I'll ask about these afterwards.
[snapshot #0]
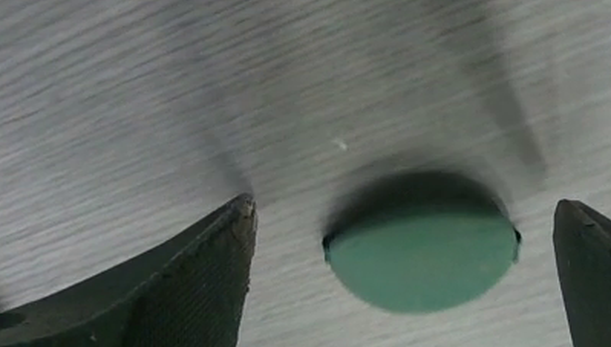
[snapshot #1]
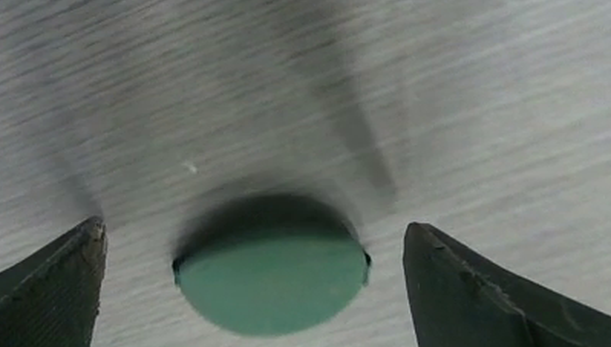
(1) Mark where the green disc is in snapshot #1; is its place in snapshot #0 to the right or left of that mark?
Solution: Right.
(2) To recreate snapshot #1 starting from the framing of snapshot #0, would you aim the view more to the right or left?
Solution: Right.
